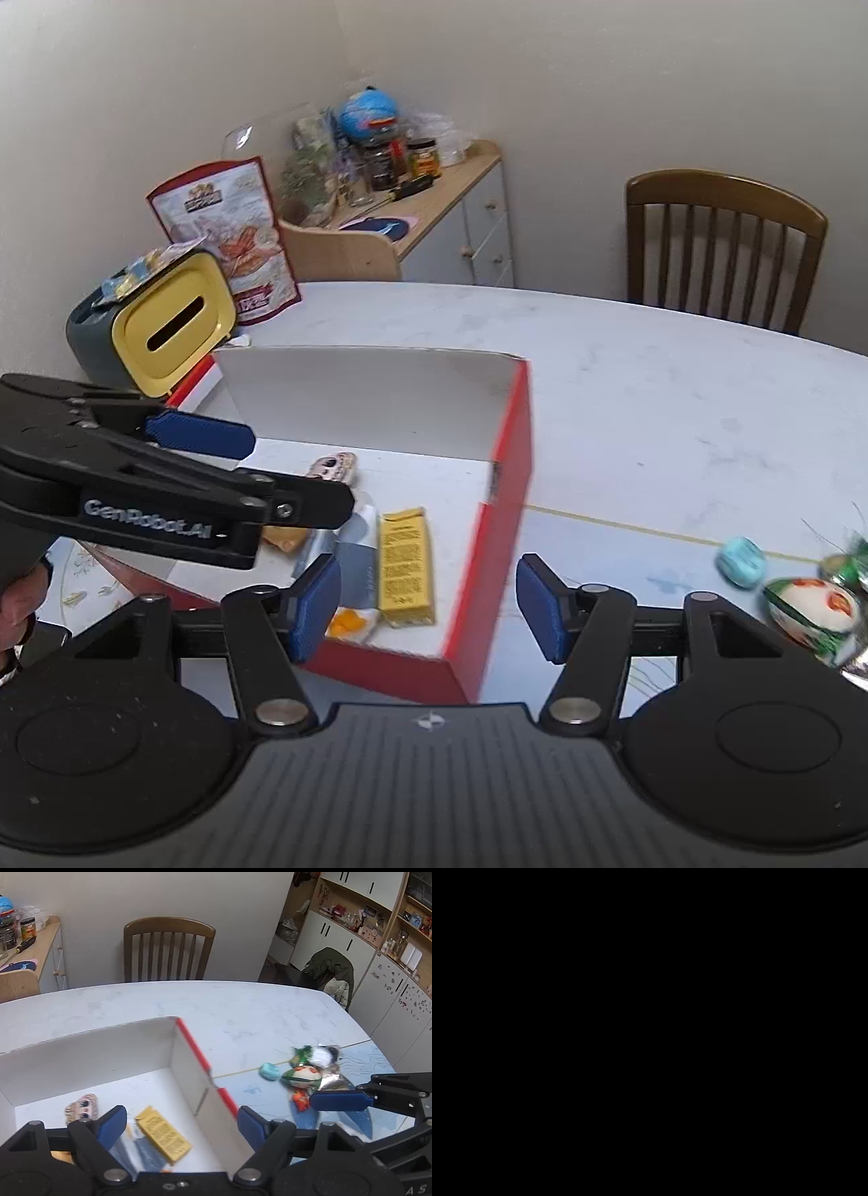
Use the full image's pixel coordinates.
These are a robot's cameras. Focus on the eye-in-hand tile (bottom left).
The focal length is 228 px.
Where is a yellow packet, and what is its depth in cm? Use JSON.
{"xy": [163, 1133], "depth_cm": 27.2}
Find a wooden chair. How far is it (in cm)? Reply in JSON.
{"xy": [169, 949], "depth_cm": 107.2}
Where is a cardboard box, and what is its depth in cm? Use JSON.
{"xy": [191, 1044], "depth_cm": 28.4}
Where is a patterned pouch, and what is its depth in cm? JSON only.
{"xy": [83, 1104], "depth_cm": 27.4}
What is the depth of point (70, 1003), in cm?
45.6
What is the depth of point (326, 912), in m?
1.905
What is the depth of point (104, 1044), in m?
0.287
